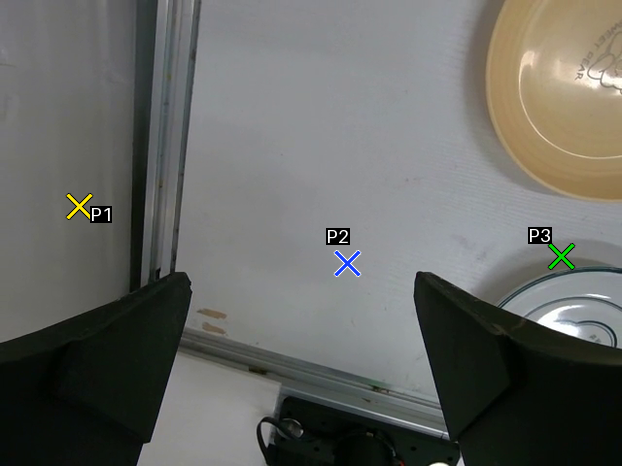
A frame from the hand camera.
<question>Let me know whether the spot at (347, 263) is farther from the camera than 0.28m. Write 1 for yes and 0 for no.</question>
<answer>1</answer>
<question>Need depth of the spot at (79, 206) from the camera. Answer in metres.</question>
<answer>Looking through the camera, the spot at (79, 206) is about 0.348m away.</answer>
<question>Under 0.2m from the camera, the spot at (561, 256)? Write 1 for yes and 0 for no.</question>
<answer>0</answer>
